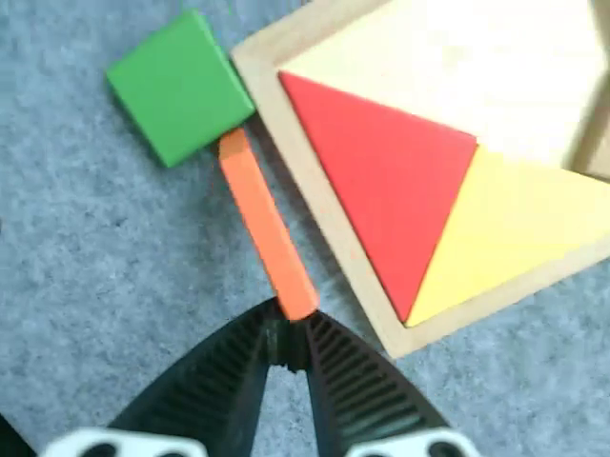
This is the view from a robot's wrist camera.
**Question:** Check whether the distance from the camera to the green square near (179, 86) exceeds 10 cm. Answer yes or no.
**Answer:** Yes

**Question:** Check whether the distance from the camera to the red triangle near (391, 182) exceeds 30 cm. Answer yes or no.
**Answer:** No

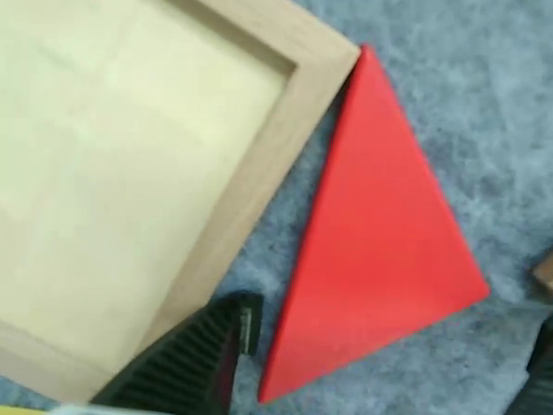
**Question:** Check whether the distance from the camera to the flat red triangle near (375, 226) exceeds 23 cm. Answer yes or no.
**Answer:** No

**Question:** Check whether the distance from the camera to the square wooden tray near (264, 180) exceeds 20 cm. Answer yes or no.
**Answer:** No

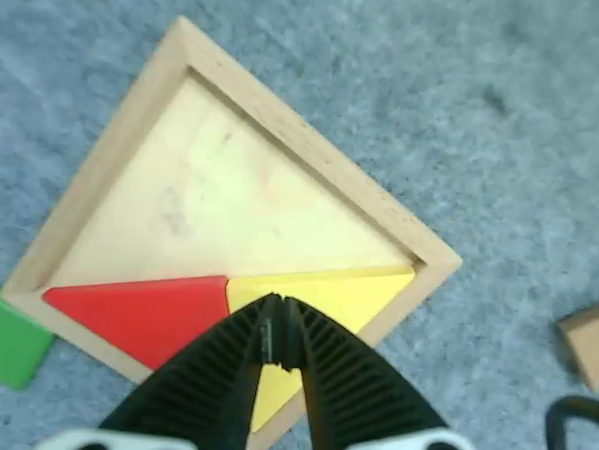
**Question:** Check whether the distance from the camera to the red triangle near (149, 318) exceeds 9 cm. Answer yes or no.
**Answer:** Yes

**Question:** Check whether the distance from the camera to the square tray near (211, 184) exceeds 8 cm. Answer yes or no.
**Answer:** Yes

